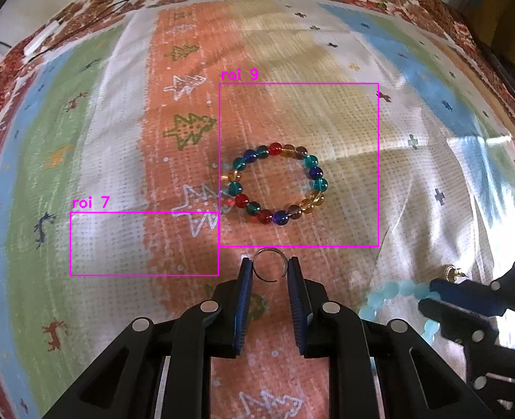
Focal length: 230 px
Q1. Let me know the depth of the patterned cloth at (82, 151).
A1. 0.154m

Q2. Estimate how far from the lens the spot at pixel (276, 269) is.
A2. 0.132m

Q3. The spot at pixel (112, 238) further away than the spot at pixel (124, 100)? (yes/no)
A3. no

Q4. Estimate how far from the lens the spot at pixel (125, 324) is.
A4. 0.108m

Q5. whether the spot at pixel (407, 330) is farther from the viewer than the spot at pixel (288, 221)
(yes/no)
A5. no

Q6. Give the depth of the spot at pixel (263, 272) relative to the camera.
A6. 0.131m

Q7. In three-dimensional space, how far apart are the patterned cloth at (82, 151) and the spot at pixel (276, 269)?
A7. 0.194m

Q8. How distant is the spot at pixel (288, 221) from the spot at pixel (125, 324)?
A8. 0.124m

